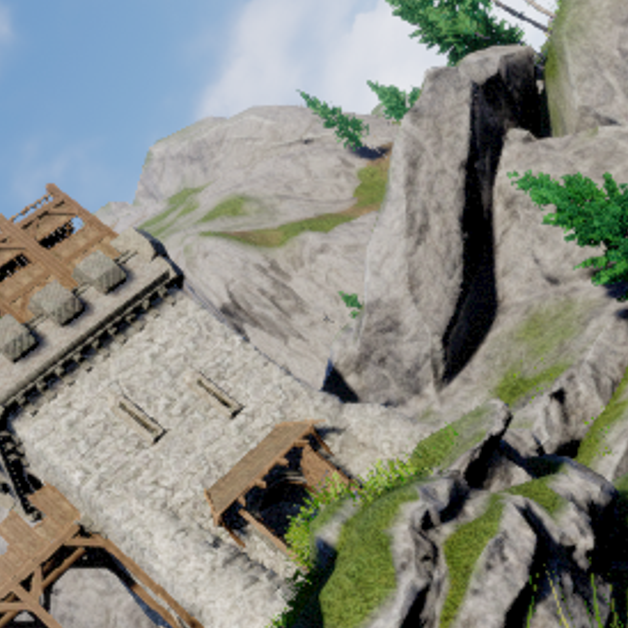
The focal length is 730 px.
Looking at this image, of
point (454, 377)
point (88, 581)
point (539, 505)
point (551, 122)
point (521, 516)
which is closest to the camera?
point (521, 516)

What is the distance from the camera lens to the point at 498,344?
1517 inches

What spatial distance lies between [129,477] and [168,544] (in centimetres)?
327

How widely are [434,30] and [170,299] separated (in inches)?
1745

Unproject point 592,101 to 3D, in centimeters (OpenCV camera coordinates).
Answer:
(1298, -951, 3990)

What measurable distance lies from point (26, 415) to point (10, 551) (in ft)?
18.3

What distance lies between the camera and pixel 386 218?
129ft

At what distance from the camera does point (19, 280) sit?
107 feet

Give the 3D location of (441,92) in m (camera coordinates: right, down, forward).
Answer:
(5.92, -10.26, 40.03)

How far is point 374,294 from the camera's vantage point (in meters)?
39.0

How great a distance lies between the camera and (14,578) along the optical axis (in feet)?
87.7

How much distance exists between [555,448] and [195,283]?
4037 cm

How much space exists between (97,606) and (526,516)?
160ft

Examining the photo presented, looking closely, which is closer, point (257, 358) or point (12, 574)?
point (12, 574)

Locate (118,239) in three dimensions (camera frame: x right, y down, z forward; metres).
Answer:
(-9.00, -3.21, 34.03)

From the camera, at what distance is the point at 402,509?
548 inches

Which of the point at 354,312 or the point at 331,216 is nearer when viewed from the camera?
the point at 354,312

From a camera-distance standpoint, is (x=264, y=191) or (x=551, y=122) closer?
(x=551, y=122)

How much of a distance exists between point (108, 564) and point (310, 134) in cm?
5870

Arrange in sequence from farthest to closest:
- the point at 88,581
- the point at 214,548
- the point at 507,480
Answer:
the point at 88,581
the point at 214,548
the point at 507,480

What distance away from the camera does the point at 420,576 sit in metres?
12.1

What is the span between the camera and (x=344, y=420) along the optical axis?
30.2 metres

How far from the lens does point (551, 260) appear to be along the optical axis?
3830 centimetres
